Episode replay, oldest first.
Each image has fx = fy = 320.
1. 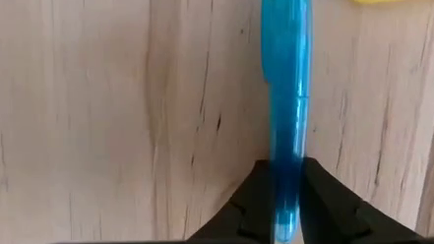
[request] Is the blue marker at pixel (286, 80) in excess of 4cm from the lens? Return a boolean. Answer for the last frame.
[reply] True
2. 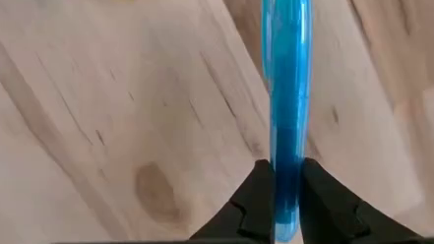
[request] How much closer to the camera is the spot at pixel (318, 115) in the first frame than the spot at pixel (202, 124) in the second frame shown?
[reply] 6.0cm
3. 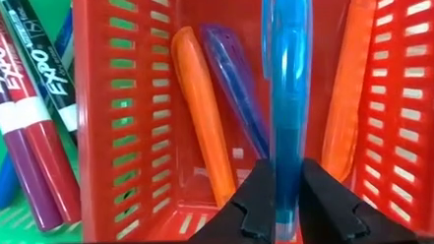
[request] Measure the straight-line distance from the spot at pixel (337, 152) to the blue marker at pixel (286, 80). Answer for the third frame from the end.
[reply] About 2.5cm
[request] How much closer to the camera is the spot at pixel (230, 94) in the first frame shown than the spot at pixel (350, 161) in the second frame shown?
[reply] 5.9cm
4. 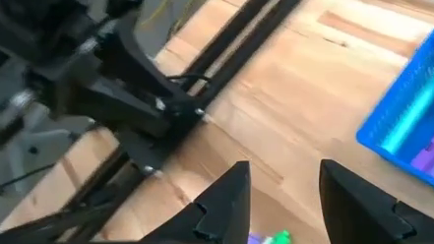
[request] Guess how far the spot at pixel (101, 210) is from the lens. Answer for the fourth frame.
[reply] About 48.2cm
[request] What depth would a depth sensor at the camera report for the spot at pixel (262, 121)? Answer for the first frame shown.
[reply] About 8.0cm
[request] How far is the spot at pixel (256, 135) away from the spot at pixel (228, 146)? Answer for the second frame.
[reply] About 1.3cm
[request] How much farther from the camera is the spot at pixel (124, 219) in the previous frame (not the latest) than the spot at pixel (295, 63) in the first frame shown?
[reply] 5.1cm
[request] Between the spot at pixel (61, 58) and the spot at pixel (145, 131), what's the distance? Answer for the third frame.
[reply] About 5.7cm
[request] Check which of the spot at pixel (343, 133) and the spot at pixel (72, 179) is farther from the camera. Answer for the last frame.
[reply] The spot at pixel (72, 179)
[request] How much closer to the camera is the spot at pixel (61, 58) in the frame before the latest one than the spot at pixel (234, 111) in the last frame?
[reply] 31.0cm
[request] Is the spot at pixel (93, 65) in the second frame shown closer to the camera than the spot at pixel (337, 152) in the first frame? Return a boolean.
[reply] False
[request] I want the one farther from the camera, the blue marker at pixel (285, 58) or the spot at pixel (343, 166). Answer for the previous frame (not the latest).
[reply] The spot at pixel (343, 166)
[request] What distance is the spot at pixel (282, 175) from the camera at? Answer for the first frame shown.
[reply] About 8.4cm
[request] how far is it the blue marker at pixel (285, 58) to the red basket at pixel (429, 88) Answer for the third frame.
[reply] About 4.9cm
